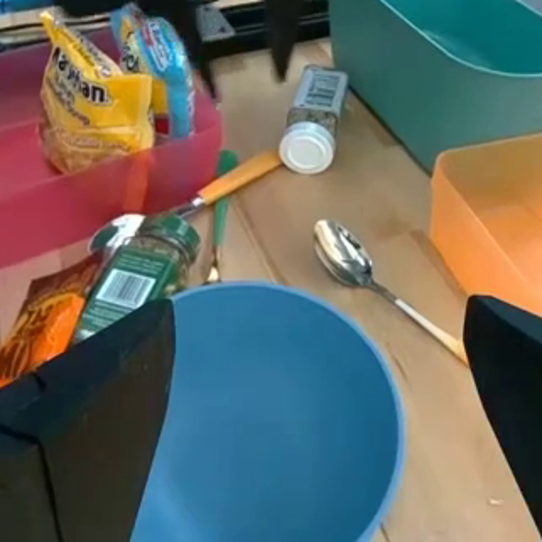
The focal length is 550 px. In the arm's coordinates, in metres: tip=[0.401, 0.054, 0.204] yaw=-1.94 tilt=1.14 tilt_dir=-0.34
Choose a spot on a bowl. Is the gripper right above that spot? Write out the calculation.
Bowl: pixel (249, 390)
Where the gripper would land: below the image
Offset right in the image ~ -0.039 m
Offset up in the image ~ 0.091 m
Image right, in the arm's axes = (cos(yaw), sin(yaw)) = (cos(-1.94), sin(-1.94)) = (-0.361, -0.933)
Image up, in the arm's axes = (-sin(yaw), cos(yaw)) = (0.933, -0.361)
Move = offset right * image right + offset up * image up = -0.039 * (-0.361, -0.933) + 0.091 * (0.933, -0.361) = (0.099, 0.004) m
New position = tip + move = (0.401, 0.054) + (0.099, 0.004) = (0.500, 0.058) m
Length of the move = sqrt(0.099**2 + 0.004**2) = 0.099 m
Lined up (within 0.02 m)? 0.099 >= 0.02, so no
